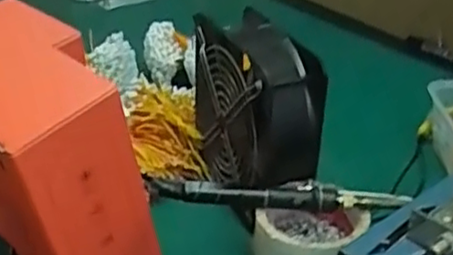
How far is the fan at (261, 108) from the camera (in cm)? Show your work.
Opposite edges: (248, 6), (248, 188)
True size ≈ 16.2 cm
Size in pixels = 188 - 6 = 182 px
Focal length ≈ 670 px
Depth = focal length × true size / size in pixels = 670 × 16.2 / 182 = 59.6 cm
